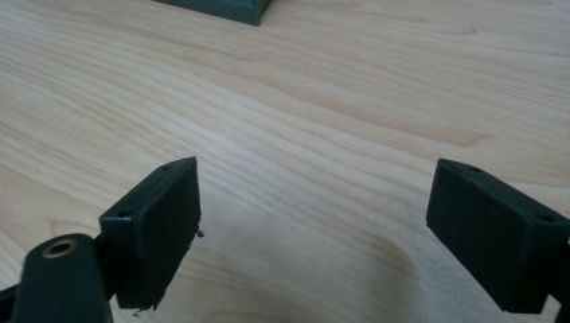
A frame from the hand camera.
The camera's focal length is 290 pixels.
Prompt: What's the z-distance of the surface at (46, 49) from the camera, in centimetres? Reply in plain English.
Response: Approximately 19.2 centimetres.

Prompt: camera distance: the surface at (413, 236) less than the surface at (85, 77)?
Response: Yes

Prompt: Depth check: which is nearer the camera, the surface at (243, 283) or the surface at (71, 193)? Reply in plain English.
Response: The surface at (243, 283) is the nearer one.

